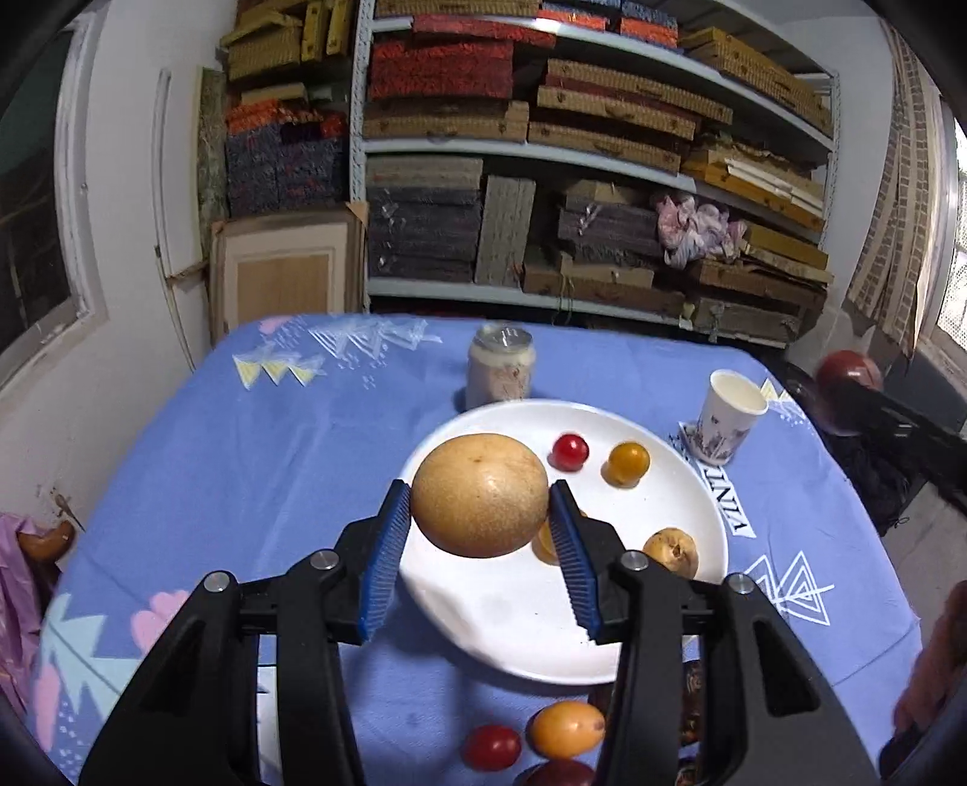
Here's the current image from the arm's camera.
Operator: Tell me the distance between the tan fruit at (478, 500) and the plate at (505, 609). Reply in plain English.
Robot: ~15.4 centimetres
Operator: Do you know how wide the tan fruit at (478, 500) is? Reply in plain English.
Robot: It's about 4.3 centimetres across.
Operator: Which is further into the scene, the plate or the tan fruit at (478, 500)? Reply in plain English.
Robot: The plate is the more distant one.
